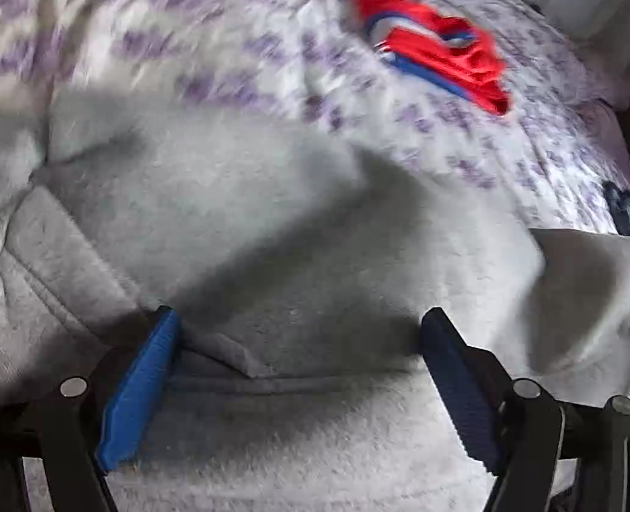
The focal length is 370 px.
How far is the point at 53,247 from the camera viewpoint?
108mm

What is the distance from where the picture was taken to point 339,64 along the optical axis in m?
0.32

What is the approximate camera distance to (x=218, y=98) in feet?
0.71

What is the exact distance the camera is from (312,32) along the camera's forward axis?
1.079 ft

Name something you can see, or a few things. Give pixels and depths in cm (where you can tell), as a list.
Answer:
- bed (0, 20)
- pants (255, 208): 13.6 cm

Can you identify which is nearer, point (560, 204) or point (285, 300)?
point (285, 300)

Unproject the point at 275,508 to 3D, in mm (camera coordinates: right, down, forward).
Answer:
(-12, 82, 101)

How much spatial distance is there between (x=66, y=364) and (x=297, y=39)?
32.2cm

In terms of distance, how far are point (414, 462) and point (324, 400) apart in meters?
0.04

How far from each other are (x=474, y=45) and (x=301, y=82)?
0.31 meters

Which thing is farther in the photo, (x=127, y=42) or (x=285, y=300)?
(x=127, y=42)

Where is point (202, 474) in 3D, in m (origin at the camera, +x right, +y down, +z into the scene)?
(-0.033, 0.067, 0.095)

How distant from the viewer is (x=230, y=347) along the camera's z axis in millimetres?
115

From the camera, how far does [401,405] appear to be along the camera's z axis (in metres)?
0.11

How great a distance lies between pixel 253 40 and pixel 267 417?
0.28 meters

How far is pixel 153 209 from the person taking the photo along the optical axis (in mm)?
123

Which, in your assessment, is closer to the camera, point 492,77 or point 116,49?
point 116,49

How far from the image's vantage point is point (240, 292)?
0.408ft
